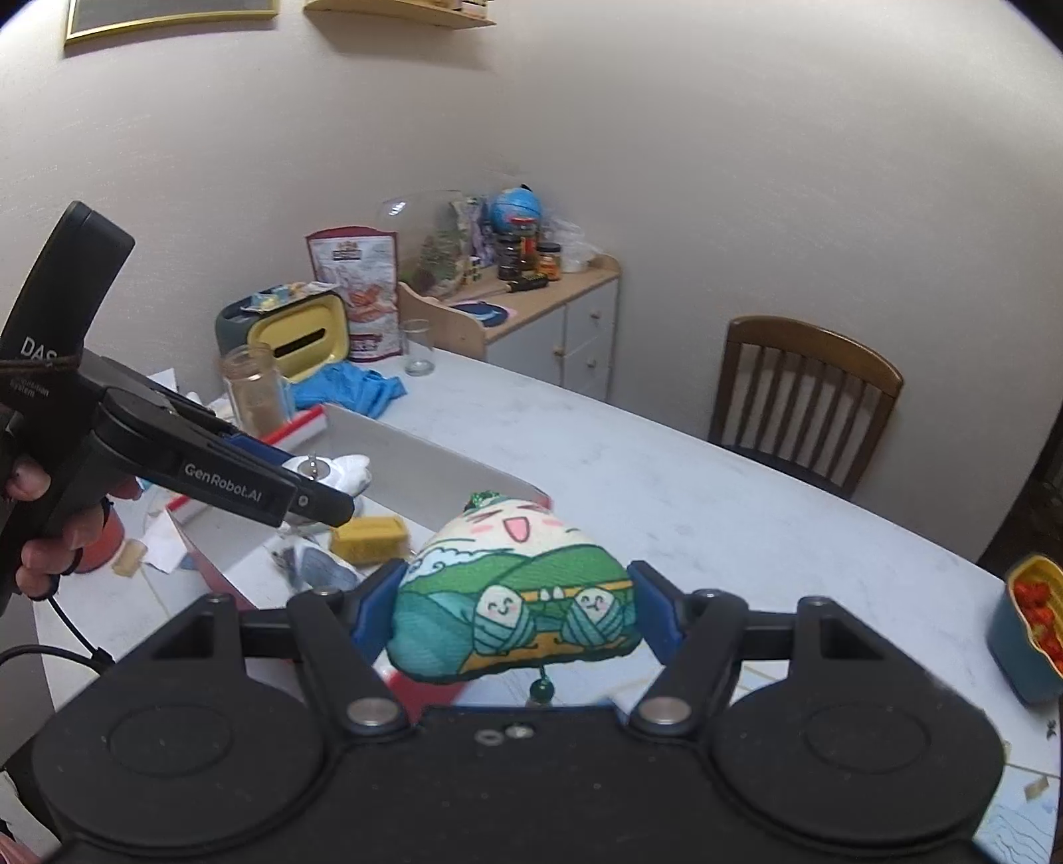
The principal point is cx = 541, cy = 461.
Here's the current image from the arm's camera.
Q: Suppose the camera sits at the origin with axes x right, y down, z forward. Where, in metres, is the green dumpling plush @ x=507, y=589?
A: (-0.004, 0.032, 0.116)
